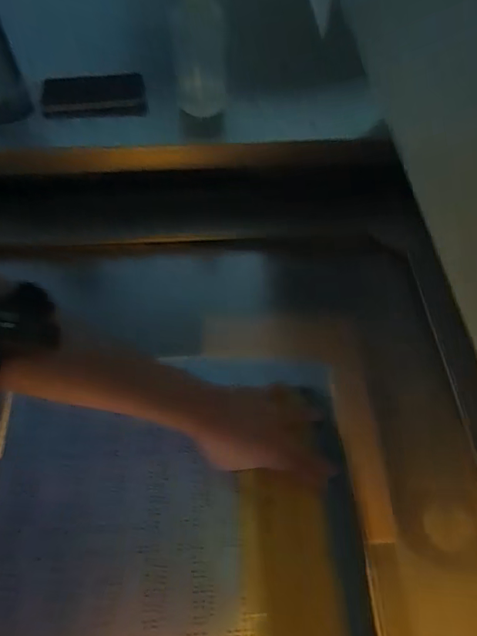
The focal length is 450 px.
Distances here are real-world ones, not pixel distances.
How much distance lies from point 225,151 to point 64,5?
0.406 m

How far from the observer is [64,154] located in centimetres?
67.0

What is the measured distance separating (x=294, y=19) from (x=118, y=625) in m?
0.750

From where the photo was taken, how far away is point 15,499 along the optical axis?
0.513 m

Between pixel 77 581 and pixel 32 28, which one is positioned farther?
pixel 32 28

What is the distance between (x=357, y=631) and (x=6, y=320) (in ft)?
1.431

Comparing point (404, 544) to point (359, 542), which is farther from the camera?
point (404, 544)

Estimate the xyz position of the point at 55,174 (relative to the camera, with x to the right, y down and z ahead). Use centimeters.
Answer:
(-27.5, -21.6, 67.7)

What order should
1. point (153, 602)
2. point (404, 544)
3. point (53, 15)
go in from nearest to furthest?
point (153, 602) < point (404, 544) < point (53, 15)

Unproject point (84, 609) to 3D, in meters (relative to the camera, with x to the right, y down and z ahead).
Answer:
(-0.158, 0.299, 0.462)

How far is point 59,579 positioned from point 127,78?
2.268 ft

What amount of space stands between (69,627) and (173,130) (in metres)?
0.644

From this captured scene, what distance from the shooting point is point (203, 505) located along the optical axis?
20.01 inches

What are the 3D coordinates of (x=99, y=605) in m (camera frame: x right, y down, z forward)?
(-0.143, 0.296, 0.464)

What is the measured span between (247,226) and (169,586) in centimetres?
54.3

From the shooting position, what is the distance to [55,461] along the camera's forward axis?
53.3 cm

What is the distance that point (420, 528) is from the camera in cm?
62.4

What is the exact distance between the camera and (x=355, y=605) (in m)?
0.457

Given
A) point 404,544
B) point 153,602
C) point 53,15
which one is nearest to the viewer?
point 153,602

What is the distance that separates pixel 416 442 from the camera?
2.031 ft

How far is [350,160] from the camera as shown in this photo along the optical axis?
2.102 ft

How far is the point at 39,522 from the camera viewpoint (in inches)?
19.77

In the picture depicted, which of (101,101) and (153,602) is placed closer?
(153,602)
